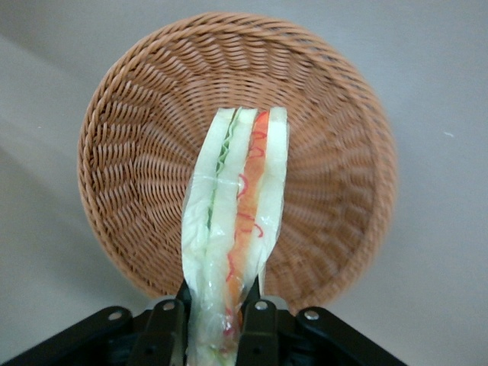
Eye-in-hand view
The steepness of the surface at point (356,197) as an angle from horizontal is 59°.
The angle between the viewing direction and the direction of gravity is 16°.
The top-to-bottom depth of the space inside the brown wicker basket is 4 cm.
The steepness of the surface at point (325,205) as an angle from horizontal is 11°.
